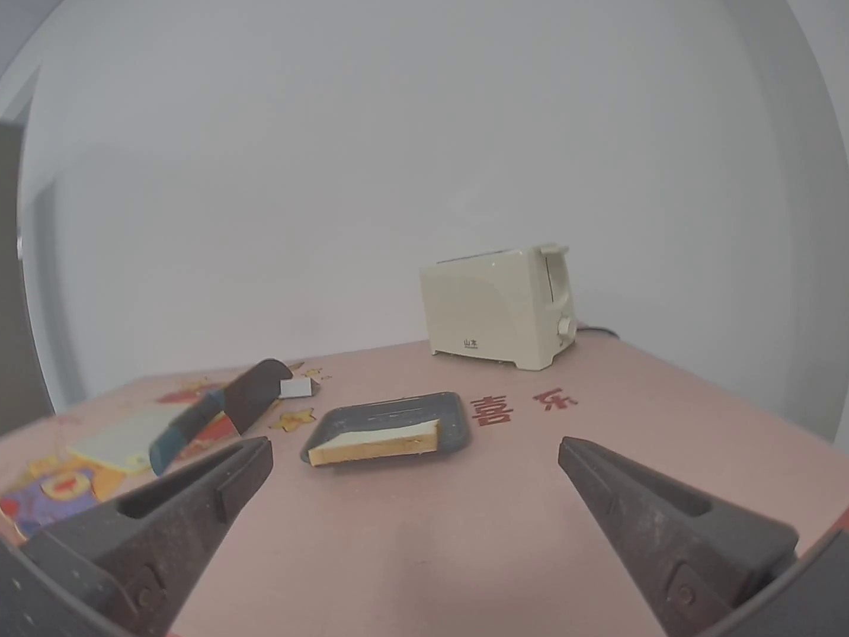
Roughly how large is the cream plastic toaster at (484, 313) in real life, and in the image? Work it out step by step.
Real size ≈ 22.9 cm
Edge pixels: (426, 320), (572, 303)
Apparent size = √((572 − 426)² + (320 − 303)²) = 147 px
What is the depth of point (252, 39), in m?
0.603
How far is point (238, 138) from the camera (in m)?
0.631
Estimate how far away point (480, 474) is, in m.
0.206
